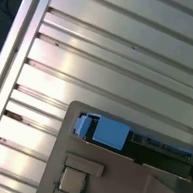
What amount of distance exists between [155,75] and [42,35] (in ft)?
0.566

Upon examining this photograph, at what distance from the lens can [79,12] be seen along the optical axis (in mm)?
381

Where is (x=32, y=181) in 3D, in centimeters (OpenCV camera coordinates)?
(-9.2, 12.2, 35.7)

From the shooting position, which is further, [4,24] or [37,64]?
[4,24]

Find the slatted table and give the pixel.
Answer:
(75, 60)

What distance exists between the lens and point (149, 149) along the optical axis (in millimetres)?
215

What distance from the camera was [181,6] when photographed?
392mm

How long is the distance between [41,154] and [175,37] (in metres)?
0.256

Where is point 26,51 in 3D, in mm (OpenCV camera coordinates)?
(-99, -63, 370)

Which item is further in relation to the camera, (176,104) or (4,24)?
(4,24)

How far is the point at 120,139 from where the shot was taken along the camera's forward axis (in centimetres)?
20.9

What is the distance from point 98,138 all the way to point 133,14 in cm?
24.0

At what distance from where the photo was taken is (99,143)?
0.210 m

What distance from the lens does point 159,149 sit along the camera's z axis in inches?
8.51

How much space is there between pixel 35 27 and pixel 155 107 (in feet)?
0.675

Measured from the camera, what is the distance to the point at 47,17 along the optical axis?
377 mm

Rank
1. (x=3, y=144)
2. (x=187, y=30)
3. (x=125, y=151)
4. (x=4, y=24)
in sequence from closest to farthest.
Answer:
(x=125, y=151), (x=3, y=144), (x=187, y=30), (x=4, y=24)

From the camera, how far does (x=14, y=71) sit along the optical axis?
365 millimetres
